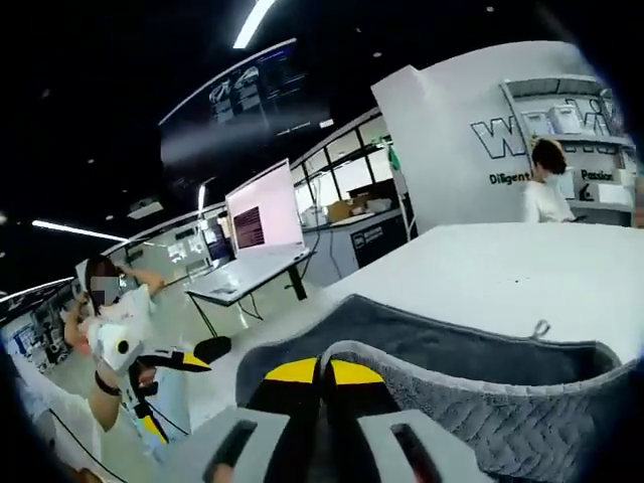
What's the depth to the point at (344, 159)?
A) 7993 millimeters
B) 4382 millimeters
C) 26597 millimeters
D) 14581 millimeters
B
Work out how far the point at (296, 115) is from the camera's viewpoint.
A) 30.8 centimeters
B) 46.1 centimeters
B
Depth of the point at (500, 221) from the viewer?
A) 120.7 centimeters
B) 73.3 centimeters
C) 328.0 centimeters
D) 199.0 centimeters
D
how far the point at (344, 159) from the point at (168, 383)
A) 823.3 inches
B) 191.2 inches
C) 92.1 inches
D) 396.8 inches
B
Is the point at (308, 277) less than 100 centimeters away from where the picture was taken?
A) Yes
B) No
B
